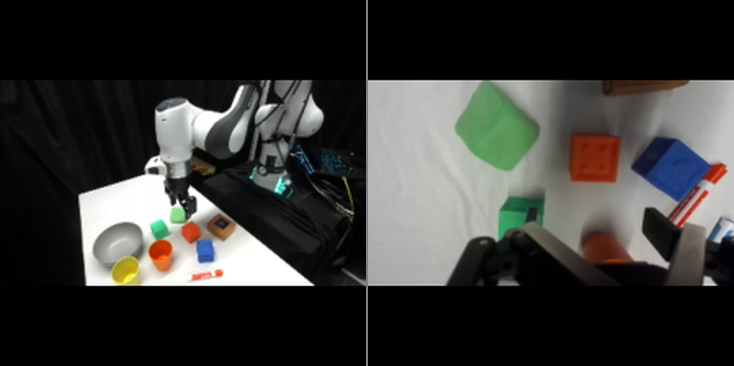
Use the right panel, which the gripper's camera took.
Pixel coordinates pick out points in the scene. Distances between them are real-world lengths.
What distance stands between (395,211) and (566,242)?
0.922ft

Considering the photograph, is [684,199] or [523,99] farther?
[684,199]

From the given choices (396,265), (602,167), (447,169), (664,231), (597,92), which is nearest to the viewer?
(664,231)

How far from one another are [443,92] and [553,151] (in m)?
0.169

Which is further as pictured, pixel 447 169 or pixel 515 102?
pixel 447 169

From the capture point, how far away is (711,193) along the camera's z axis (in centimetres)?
29.8

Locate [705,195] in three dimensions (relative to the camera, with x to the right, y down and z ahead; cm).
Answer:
(22.0, 1.4, 28.4)

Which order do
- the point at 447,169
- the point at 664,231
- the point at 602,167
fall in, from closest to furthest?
the point at 664,231 < the point at 602,167 < the point at 447,169

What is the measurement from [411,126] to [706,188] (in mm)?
431

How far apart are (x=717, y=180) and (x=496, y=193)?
0.321 meters

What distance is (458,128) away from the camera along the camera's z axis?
259 mm

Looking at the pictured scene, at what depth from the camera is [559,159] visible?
28.9 cm

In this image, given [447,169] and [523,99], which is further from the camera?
[447,169]

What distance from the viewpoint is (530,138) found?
10.27 inches

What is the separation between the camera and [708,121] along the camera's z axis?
0.893ft

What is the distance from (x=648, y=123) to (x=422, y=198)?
35.5 cm

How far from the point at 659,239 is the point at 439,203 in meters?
0.309

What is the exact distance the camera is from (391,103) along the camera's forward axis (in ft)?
0.900

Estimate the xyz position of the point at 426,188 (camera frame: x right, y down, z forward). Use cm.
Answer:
(-19.5, 0.5, 30.6)

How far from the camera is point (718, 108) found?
0.268 m

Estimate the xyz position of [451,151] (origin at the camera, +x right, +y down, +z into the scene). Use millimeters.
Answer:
(-146, -50, 290)

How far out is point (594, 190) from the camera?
30.1 centimetres

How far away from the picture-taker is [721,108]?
267 mm
